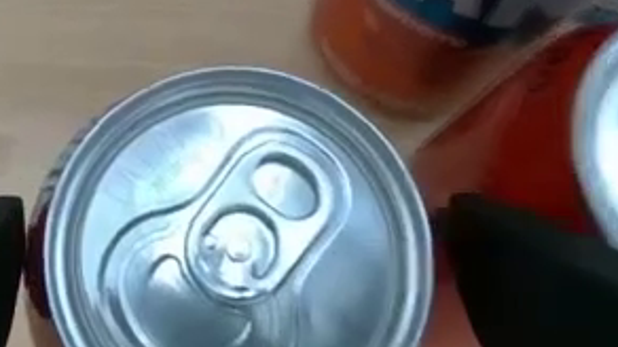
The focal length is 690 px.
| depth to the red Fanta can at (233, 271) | 3.8 inches |
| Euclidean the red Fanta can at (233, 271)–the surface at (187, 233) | 0.3 inches |
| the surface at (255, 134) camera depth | 4.0 inches |
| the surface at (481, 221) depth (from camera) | 4.1 inches |
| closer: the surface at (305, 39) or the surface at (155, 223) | The surface at (155, 223) |
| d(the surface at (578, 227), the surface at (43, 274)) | 3.2 inches |
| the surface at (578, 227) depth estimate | 4.5 inches |
